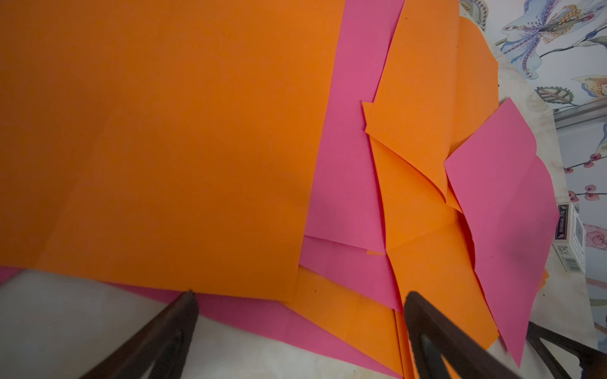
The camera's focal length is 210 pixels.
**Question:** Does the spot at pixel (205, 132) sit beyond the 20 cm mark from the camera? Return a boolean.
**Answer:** false

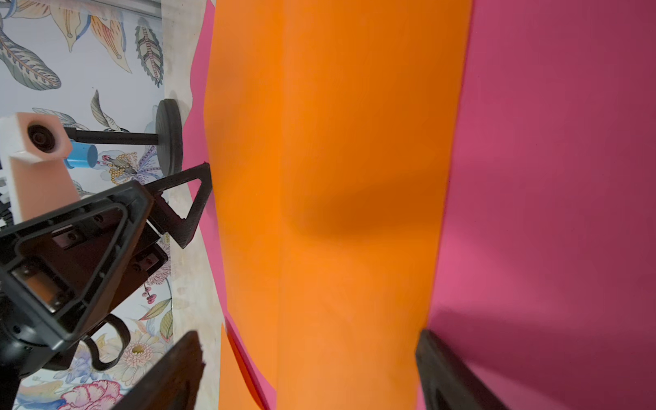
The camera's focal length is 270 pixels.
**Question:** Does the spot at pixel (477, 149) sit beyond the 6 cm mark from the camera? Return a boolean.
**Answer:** true

